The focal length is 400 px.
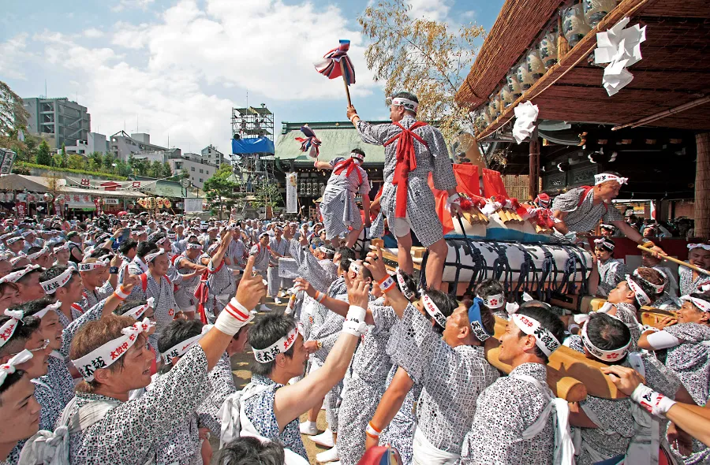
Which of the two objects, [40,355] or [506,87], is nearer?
[40,355]

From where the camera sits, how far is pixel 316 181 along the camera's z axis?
93.5ft

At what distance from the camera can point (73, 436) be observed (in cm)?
171

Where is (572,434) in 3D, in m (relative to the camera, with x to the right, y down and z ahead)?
(1.16, 1.08, 2.15)

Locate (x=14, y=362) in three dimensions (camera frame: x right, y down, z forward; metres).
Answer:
(-1.40, 0.54, 1.66)

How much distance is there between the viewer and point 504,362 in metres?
2.21

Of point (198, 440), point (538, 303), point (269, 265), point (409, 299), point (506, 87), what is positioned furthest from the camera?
point (269, 265)

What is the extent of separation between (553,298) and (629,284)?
1551mm

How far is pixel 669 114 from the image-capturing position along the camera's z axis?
19.1ft

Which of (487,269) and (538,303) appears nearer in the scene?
(538,303)

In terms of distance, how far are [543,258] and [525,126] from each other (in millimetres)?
2219

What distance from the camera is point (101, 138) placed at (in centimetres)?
7494

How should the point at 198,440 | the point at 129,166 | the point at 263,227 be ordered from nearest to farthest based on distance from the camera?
the point at 198,440, the point at 263,227, the point at 129,166

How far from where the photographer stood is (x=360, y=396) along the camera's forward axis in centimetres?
291

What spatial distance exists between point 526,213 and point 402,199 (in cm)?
193

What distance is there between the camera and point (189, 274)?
622cm

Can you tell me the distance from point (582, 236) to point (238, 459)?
5699 mm

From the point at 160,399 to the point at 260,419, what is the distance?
1.50 ft

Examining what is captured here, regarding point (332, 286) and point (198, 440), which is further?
point (332, 286)

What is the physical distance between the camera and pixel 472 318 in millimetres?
2352

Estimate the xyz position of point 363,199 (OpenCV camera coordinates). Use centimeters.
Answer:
(12, -47, 577)

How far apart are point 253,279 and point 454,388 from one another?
1208mm

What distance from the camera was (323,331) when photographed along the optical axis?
12.3 ft
